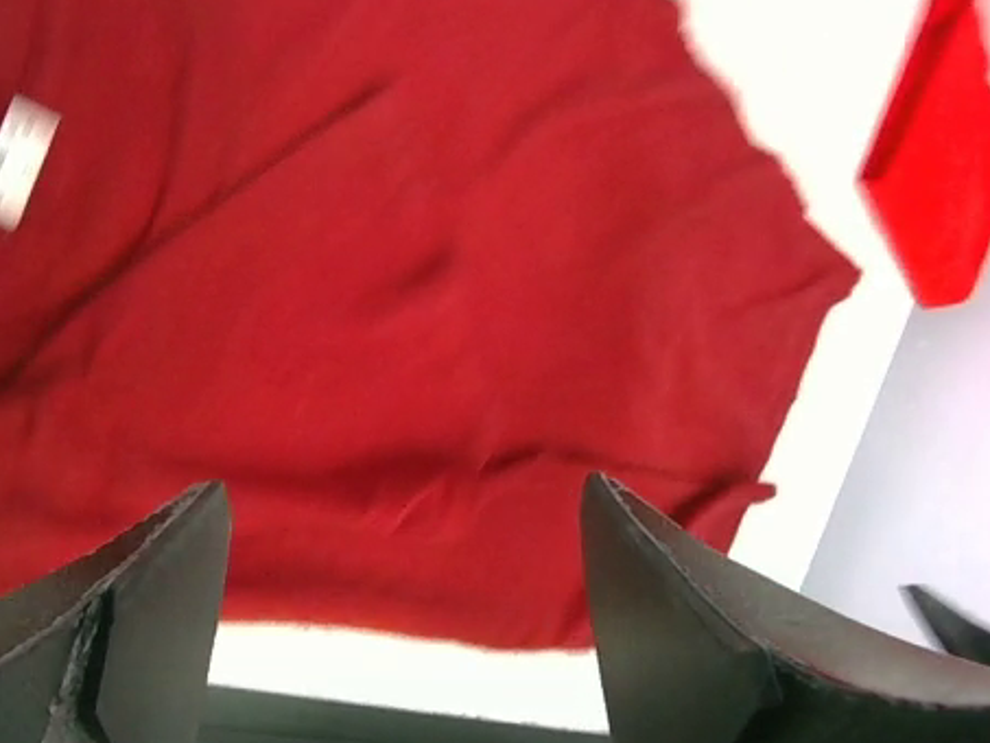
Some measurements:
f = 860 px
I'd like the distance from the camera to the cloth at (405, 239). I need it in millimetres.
Roughly 365 millimetres.

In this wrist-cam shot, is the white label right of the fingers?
No.

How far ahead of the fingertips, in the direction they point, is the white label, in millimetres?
Roughly 146 millimetres.

